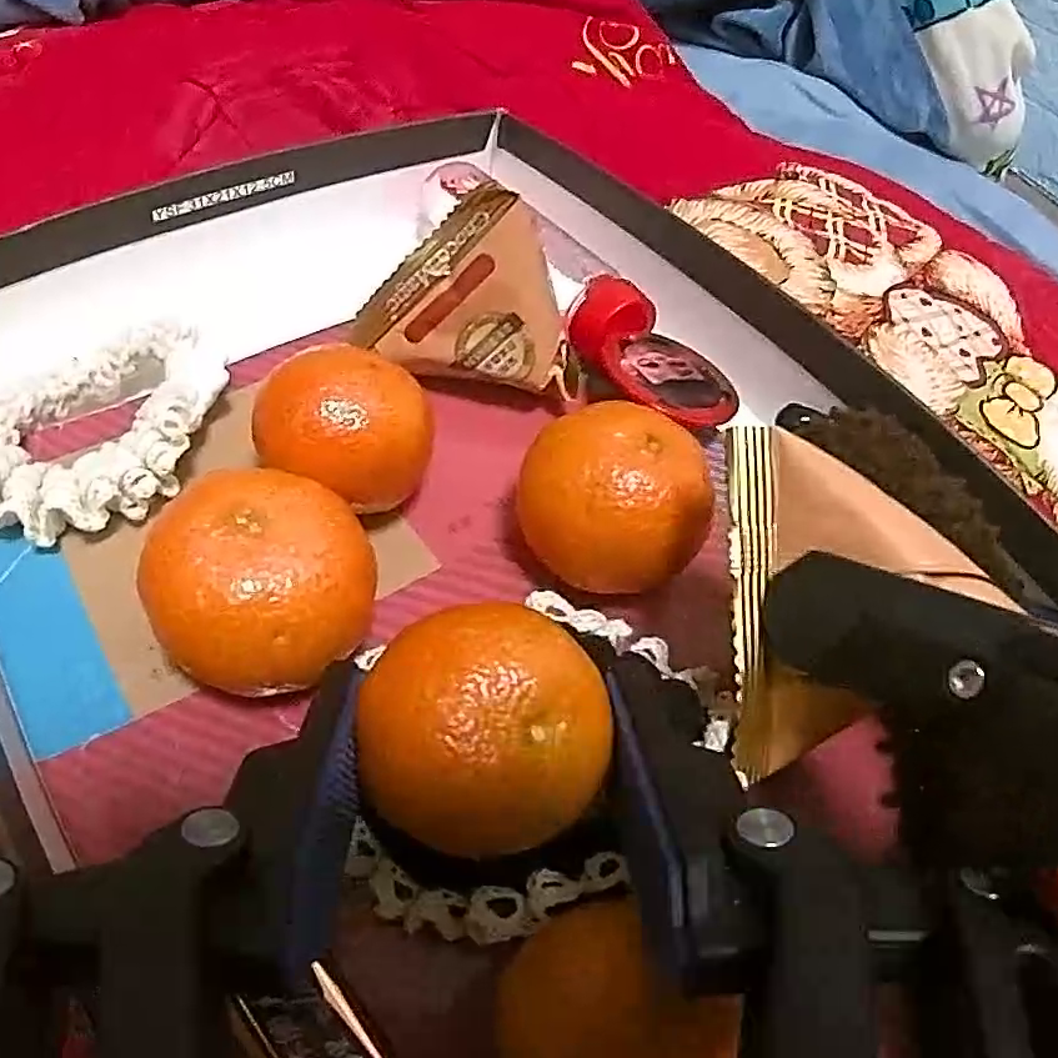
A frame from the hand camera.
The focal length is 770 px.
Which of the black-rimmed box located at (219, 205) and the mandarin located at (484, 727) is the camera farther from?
the black-rimmed box
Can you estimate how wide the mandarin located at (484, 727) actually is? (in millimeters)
about 36 millimeters
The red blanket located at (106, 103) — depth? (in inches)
about 12 inches
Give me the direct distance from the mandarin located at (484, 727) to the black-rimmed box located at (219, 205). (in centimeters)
about 18 centimeters
